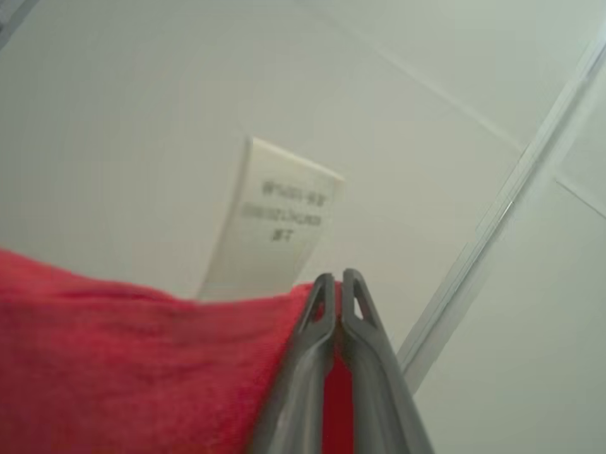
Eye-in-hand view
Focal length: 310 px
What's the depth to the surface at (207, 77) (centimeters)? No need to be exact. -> 47 centimeters or so.
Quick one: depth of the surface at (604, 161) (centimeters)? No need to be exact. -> Its depth is about 45 centimeters.
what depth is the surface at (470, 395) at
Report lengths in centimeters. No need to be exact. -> The camera is 45 centimeters from the surface at (470, 395).
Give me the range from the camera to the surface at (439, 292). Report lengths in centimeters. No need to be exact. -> That's 45 centimeters.
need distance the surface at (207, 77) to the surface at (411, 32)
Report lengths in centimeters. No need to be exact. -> roughly 31 centimeters
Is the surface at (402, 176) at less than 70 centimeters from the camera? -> yes
